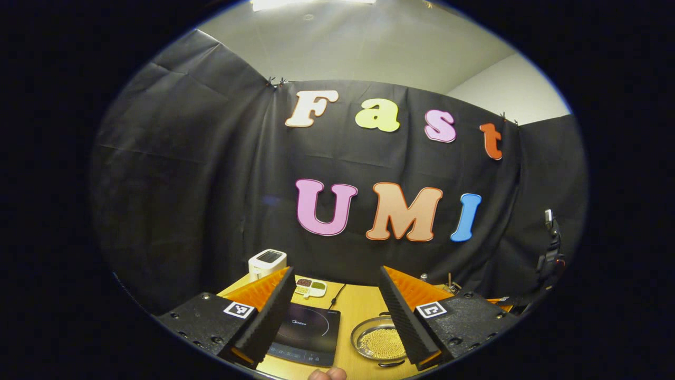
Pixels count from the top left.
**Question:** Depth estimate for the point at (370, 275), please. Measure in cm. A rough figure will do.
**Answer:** 76 cm

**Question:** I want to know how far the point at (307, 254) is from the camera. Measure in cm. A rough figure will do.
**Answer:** 82 cm

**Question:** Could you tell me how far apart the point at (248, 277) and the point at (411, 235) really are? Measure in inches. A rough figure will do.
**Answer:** 32 in

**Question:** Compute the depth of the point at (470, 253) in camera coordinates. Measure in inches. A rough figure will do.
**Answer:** 25 in

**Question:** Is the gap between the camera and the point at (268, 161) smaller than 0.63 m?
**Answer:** no

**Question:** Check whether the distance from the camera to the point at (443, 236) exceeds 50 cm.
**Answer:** yes

